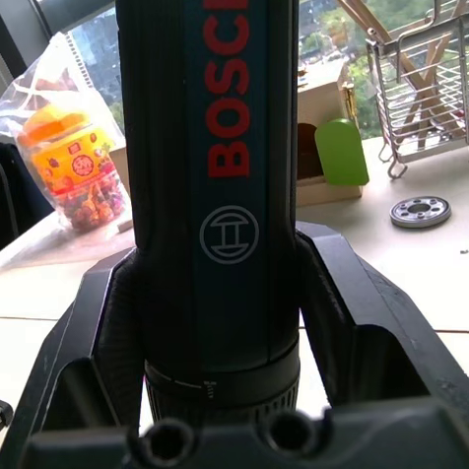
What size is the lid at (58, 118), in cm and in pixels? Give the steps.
Real size ≈ 8.8 cm
Opposite edges: (23, 132), (78, 111)
Size in the image = √((78 - 23)² + (132 - 111)²) = 59 px
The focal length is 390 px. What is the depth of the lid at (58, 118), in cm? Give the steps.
Depth = focal length · real size / size in the image = 390 · 8.8 / 59 = 58.2 cm
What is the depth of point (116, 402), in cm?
6.6
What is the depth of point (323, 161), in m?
0.376
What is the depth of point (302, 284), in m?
0.077
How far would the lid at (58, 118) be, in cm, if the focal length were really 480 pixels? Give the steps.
Depth = focal length · real size / size in the image = 480 · 8.8 / 59 = 71.6 cm
